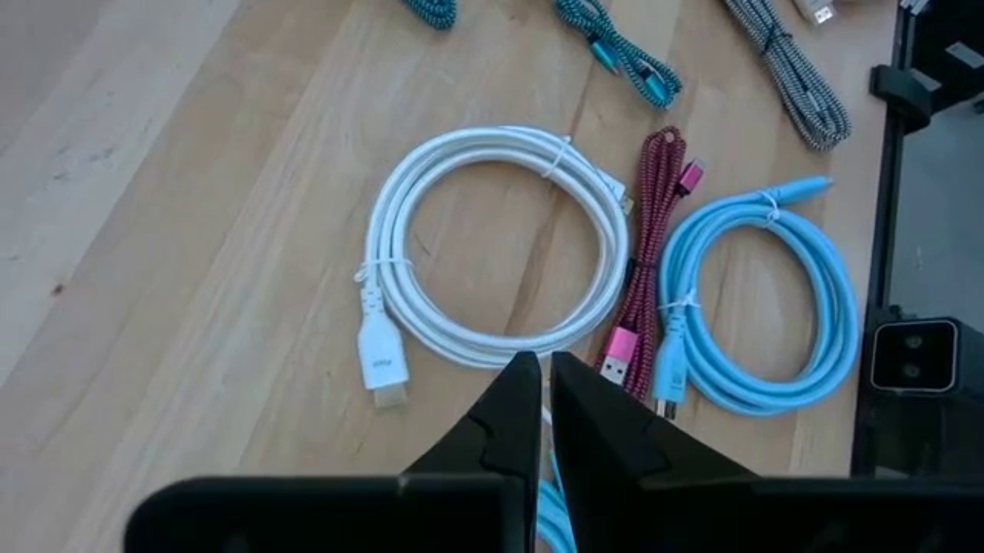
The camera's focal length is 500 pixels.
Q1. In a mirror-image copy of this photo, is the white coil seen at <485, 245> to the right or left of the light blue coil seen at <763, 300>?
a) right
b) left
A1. a) right

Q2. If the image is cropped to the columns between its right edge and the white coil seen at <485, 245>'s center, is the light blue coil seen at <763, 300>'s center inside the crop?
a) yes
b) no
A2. a) yes

